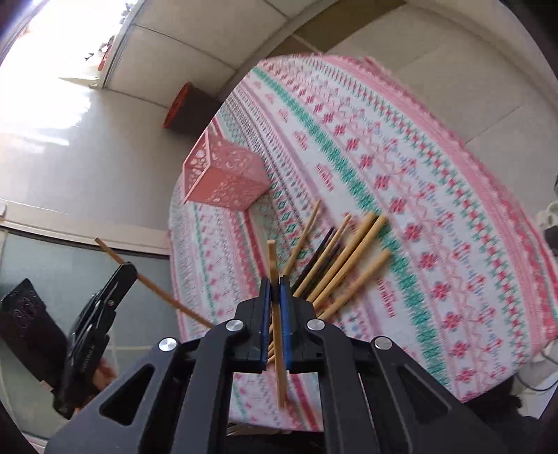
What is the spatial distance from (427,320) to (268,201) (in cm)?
24.7

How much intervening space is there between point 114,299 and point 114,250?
0.448m

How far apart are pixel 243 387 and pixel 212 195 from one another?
0.306m

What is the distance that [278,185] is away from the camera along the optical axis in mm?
293

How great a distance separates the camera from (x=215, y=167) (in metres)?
0.236

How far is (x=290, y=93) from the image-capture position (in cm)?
30.9

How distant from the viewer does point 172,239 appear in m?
0.569

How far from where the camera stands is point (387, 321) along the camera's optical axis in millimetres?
166

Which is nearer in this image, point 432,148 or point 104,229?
point 432,148

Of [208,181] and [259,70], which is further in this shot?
[259,70]

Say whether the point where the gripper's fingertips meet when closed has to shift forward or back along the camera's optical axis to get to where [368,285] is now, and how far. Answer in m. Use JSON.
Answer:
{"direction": "forward", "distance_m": 0.058}

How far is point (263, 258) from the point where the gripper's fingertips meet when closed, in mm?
164

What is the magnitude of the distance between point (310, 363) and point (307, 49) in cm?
104.5

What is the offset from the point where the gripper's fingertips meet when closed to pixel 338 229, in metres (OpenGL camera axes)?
(0.064, 0.038, -0.088)

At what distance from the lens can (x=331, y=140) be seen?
240mm

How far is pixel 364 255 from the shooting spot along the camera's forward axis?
0.641 ft

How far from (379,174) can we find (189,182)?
0.247m

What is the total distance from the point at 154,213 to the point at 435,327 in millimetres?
854

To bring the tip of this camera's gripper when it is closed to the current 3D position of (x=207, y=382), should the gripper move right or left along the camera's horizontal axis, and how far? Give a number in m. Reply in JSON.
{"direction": "left", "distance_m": 0.021}

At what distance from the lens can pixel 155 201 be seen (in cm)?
74.5

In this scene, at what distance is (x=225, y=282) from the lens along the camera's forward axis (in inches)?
13.83

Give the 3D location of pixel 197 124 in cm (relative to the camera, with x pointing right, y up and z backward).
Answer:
(-37.7, 51.3, -89.7)

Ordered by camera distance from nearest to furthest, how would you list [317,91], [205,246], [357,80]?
[357,80]
[317,91]
[205,246]

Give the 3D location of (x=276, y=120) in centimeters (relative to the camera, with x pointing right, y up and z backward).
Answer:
(0.2, 18.1, -32.0)

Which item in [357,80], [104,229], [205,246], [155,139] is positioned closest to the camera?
[357,80]

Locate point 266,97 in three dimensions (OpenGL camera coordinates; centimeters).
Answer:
(-1.8, 25.1, -35.2)
